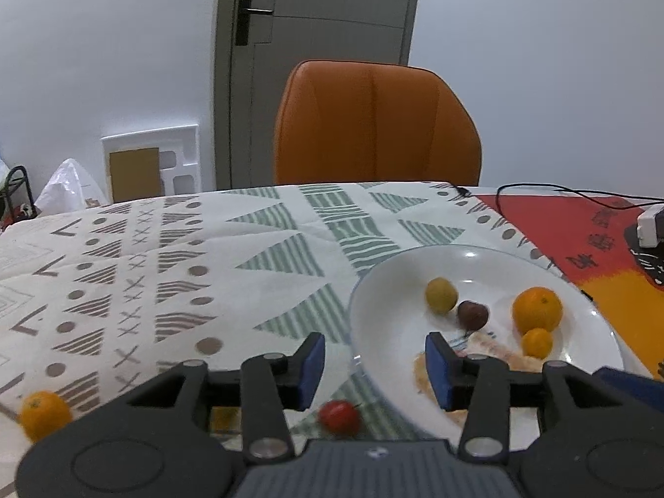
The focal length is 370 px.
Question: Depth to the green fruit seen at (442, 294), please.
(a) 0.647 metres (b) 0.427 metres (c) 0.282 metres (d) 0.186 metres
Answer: (c) 0.282 metres

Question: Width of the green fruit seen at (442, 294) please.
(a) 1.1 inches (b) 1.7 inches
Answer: (a) 1.1 inches

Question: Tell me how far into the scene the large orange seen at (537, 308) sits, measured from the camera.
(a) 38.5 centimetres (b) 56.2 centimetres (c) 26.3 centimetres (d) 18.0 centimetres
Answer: (c) 26.3 centimetres

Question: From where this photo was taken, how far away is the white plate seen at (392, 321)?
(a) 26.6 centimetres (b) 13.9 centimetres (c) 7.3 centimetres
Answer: (a) 26.6 centimetres

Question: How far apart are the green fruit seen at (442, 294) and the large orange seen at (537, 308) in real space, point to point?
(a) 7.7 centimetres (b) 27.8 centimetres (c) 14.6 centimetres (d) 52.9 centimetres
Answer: (a) 7.7 centimetres

